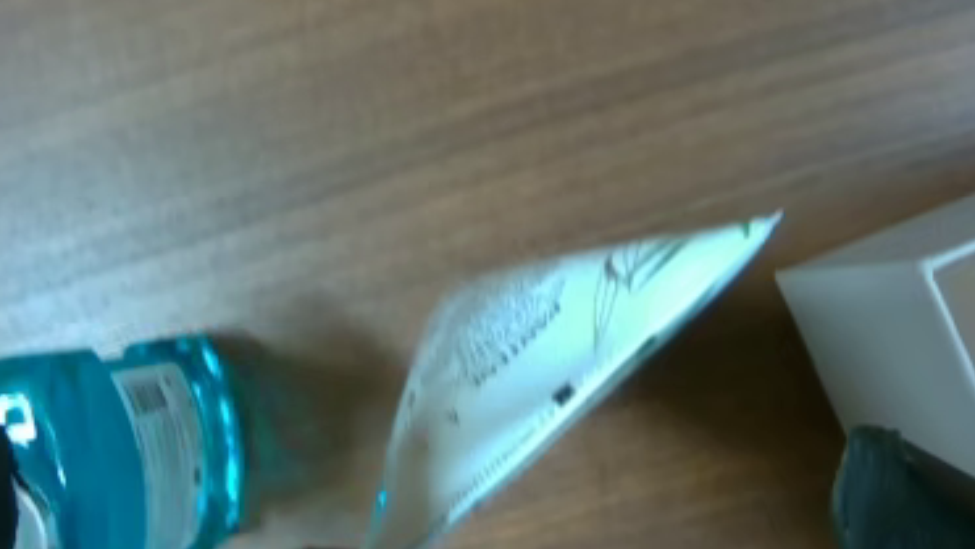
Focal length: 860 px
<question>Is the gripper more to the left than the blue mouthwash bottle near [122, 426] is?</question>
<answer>No</answer>
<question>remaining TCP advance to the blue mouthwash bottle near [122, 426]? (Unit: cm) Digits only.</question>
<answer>9.5</answer>
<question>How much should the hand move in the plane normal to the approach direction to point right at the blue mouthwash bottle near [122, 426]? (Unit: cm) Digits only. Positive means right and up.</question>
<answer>(-7.8, -8.3)</answer>
